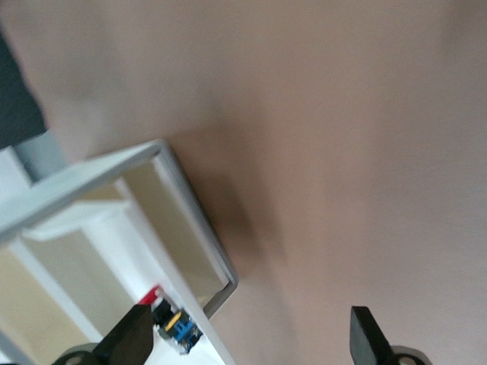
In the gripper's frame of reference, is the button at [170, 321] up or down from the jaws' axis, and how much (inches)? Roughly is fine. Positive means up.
-4
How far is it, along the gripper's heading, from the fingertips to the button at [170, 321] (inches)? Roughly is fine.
8
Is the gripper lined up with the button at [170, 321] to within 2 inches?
No
